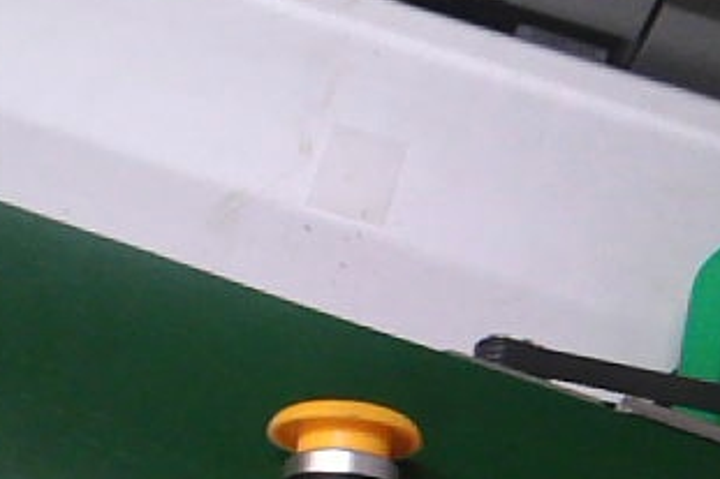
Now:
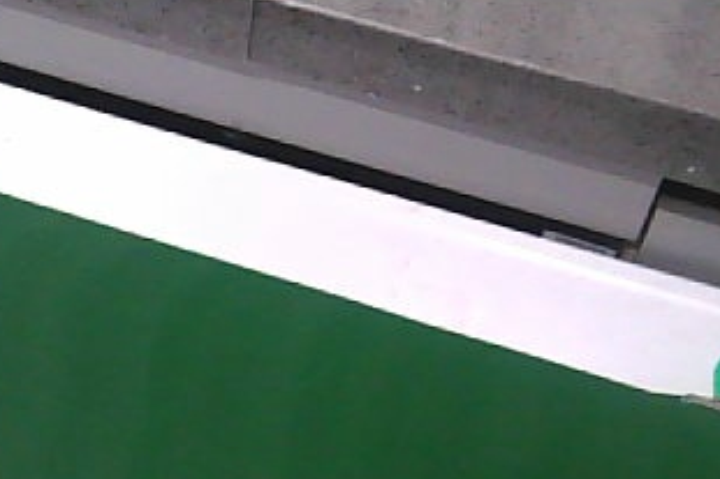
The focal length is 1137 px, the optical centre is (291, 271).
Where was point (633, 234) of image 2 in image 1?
[629, 35]
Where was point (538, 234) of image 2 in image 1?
[509, 32]
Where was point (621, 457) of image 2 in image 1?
out of view
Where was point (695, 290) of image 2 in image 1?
[701, 110]
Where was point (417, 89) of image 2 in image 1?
out of view
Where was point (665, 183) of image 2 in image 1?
out of view
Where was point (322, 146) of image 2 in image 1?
out of view
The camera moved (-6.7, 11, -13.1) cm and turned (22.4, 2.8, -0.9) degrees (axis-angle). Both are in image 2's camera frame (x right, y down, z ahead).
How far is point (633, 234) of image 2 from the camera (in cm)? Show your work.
In image 1: (629, 35)
Lens distortion: small
Corrected for the turn = (629, 35) rotated by (-22.4, -2.8, 0.9) degrees = (568, 490)
Disparity in y = 490 - 234 = 256 px
Pixels from centre = 490 - 271 = 219 px
Depth = (focal length * move down - pixels from centre * move ahead) / disparity = (1137 * 11 - 219 * (-13.1)) / 256 = (12507 - (-2868.9)) / 256 = 15375.9 / 256 = 60.1 cm
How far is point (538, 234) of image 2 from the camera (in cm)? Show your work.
In image 1: (509, 32)
Lens distortion: small
Corrected for the turn = (509, 32) rotated by (-22.4, -2.8, 0.9) degrees = (451, 486)
Disparity in y = 486 - 234 = 252 px
Pixels from centre = 486 - 271 = 215 px
Depth = (focal length * move down - pixels from centre * move ahead) / disparity = (1137 * 11 - 215 * (-13.1)) / 252 = (12507 - (-2816.5)) / 252 = 15323.5 / 252 = 60.8 cm
